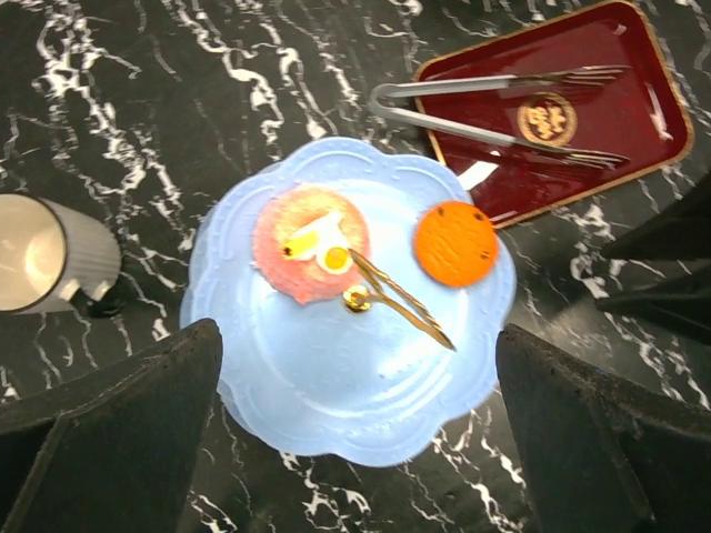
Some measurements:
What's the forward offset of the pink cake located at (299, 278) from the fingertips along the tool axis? 5.1 centimeters.
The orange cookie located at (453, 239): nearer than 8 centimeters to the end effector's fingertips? Nope.
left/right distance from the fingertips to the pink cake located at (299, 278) Left 2.6 centimeters.
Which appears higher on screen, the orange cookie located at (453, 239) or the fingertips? The orange cookie located at (453, 239).
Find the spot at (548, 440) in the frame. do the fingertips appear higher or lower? Higher.
